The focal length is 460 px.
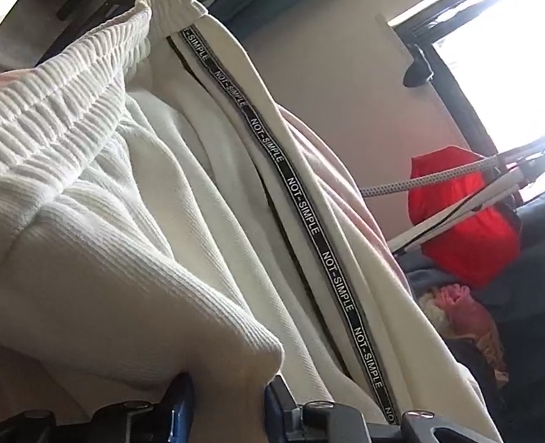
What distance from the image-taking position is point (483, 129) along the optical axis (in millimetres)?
1507

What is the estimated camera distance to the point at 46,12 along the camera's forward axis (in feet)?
4.397

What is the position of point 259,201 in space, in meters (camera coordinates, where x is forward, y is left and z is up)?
(0.277, 0.008, 0.012)

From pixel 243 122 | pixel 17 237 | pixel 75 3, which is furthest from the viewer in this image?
pixel 75 3

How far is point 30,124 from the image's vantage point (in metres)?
0.119

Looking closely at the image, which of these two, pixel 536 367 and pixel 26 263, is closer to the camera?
pixel 26 263

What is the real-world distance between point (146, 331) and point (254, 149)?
0.202 meters

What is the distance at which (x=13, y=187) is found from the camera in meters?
0.094

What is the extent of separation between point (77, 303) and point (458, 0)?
1.840 metres

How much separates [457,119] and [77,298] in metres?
1.654

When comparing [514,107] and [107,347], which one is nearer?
[107,347]

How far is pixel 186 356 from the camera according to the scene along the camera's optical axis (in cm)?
10.7

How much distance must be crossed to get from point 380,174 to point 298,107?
0.393 meters

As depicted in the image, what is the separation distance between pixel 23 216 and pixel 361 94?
1623 mm

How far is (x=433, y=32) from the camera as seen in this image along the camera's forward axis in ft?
5.199

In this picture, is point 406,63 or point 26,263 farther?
point 406,63

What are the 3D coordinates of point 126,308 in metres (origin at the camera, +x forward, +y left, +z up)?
(0.102, 0.034, -0.020)

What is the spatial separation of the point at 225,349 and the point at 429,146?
1.573m

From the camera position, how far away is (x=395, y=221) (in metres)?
1.506

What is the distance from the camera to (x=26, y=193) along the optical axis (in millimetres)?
95

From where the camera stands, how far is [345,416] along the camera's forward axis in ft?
0.304

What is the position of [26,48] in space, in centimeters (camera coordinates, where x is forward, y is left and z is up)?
(118.7, 73.7, 56.1)

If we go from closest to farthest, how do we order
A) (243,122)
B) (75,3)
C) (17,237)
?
(17,237), (243,122), (75,3)
